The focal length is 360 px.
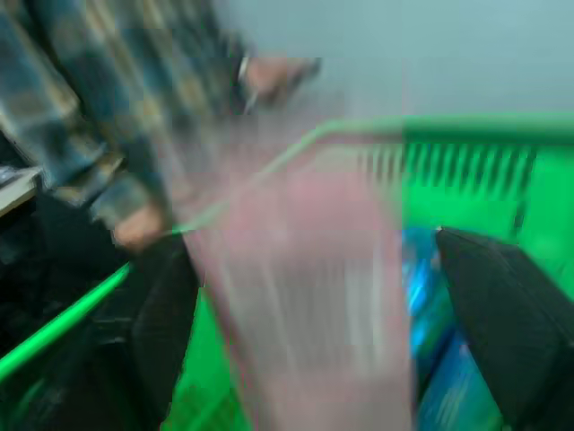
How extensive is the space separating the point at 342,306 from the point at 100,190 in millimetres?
587

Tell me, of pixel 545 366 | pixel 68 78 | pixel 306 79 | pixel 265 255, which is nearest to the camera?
pixel 545 366

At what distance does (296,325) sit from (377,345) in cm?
2.5

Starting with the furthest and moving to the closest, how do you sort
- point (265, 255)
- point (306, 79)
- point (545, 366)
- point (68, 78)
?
point (306, 79) > point (68, 78) > point (265, 255) > point (545, 366)

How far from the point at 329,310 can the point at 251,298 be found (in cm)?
2.1

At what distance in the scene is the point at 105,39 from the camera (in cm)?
50.9

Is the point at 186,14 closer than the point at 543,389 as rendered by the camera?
No

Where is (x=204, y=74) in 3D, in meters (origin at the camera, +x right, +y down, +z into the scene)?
(-0.142, -0.242, 0.602)

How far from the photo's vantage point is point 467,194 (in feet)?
1.178

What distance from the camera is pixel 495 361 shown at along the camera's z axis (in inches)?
2.95

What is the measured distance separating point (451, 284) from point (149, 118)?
1.841ft

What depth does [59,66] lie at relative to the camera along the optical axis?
515mm

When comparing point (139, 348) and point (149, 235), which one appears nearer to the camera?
point (139, 348)

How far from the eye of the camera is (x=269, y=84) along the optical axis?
2.437 ft

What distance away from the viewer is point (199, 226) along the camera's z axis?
88mm

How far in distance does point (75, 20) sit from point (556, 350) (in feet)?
2.066

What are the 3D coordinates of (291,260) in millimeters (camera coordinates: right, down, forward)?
(1, 11, 91)

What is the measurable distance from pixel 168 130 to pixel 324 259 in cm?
54.6

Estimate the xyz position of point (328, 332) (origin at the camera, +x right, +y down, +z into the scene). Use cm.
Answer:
(1.1, 3.2, 9.7)

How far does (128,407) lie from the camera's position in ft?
0.216

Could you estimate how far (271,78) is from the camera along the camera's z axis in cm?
74.3

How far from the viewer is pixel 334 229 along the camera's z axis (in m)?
0.092
